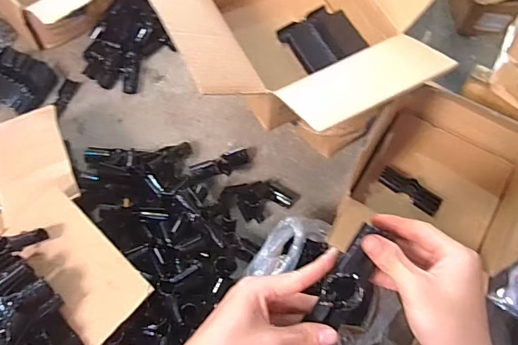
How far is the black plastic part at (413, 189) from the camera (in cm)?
90.1
